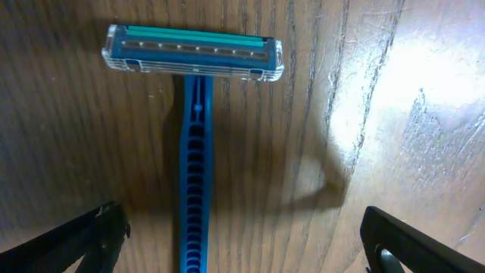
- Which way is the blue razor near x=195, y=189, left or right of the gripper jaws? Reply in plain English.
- With respect to the fingers, the blue razor near x=195, y=189 is located on the left.
